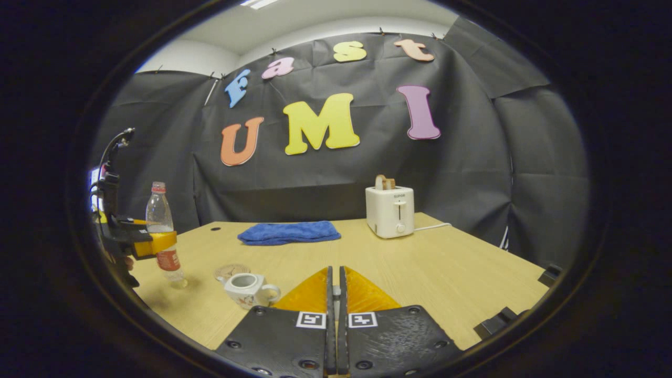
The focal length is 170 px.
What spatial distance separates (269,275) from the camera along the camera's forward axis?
0.307 meters

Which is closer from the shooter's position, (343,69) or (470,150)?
(470,150)

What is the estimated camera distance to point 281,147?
75.7cm

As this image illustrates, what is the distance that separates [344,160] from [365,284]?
2.095 feet

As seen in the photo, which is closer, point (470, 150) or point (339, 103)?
point (470, 150)

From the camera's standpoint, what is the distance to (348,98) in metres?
0.680

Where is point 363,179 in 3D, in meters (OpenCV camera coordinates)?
(0.107, -0.063, 0.695)

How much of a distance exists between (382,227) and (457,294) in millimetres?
322

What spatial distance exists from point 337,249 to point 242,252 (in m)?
0.289

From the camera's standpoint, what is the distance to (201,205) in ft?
2.675

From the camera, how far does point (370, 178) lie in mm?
689

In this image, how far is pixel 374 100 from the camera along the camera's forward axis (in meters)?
0.654

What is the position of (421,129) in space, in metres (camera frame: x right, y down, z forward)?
(0.350, -0.302, 0.595)

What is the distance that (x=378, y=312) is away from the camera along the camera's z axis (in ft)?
0.219

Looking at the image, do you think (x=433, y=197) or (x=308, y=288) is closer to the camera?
(x=308, y=288)

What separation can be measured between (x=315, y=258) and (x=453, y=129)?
773 millimetres

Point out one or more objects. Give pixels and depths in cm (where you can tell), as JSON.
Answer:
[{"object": "wooden table", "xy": [446, 262], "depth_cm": 28.9}, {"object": "white toaster", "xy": [390, 211], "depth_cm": 46.6}, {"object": "bottle", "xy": [160, 220]}, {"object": "white teapot", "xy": [245, 287], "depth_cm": 17.8}, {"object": "round coaster", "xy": [231, 271], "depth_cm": 30.2}, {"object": "blue cloth", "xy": [289, 232], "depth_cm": 53.4}]

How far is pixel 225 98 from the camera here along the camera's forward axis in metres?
0.831
